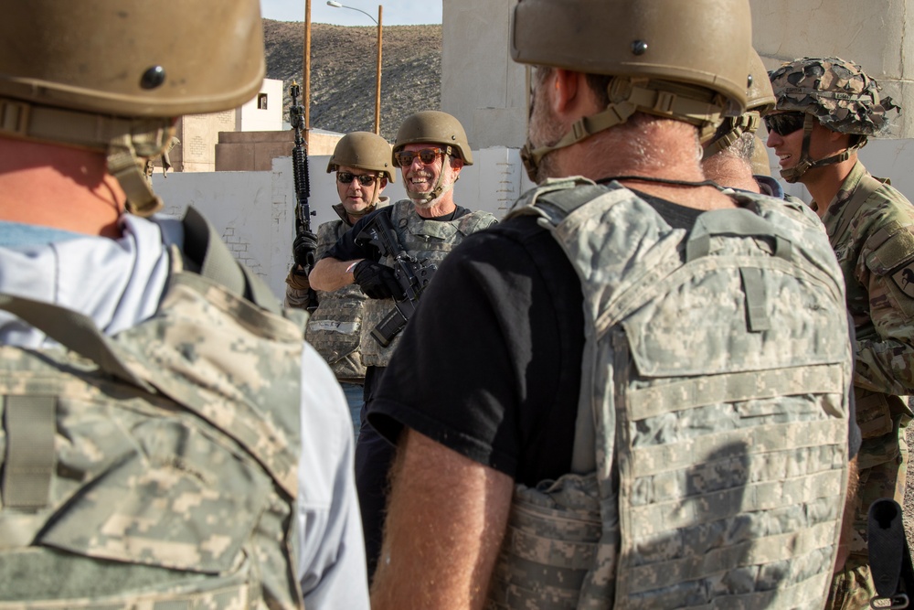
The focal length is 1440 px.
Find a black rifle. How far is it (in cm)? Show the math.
Position in the image: (302, 176)
Endpoints: (292, 80), (311, 311)
Size in pixels = √((311 - 292)² + (311 - 80)²) = 232 px
Physical size ≈ 67.5 cm
Distance = focal length × physical size / size in pixels = 1440 × 67.5 / 232 = 419.0 cm
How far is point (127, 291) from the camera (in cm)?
154.8
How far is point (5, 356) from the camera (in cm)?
148.6
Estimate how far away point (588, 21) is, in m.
1.85
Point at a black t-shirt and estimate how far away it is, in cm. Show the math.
Position in the image: (496, 354)
Endpoints: (449, 445), (639, 193)
Size in pixels = √((639 - 449)² + (445 - 193)²) = 316 px
Physical size ≈ 38.3 cm
Distance = focal length × physical size / size in pixels = 1440 × 38.3 / 316 = 174.5 cm
